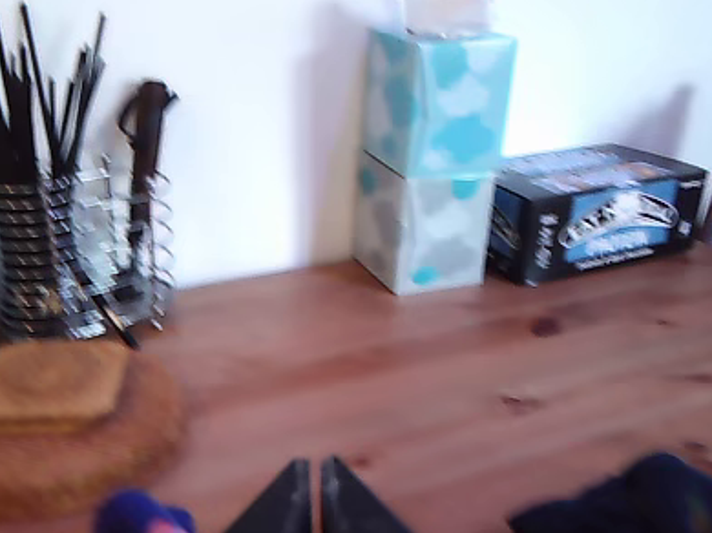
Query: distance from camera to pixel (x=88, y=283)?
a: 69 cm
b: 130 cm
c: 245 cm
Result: a
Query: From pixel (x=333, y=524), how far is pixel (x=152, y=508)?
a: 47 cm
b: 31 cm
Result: b
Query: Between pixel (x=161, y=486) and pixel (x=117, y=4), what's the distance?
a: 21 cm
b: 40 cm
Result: b
